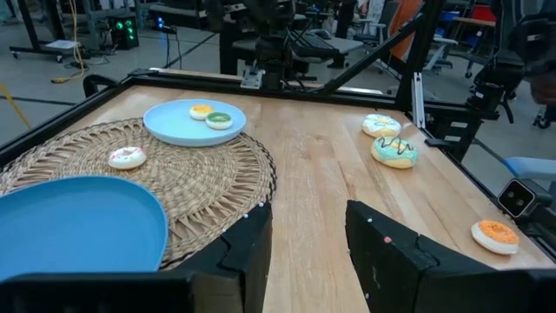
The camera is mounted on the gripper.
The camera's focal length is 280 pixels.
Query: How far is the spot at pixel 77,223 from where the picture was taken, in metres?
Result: 0.290 m.
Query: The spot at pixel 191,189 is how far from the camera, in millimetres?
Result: 379 mm.
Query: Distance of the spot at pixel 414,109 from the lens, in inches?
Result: 27.7 in.
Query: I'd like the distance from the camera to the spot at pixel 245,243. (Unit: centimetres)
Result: 7.1 cm.
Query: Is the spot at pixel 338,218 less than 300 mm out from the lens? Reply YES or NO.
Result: NO.
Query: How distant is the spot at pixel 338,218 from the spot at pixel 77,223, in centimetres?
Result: 29.7 cm.
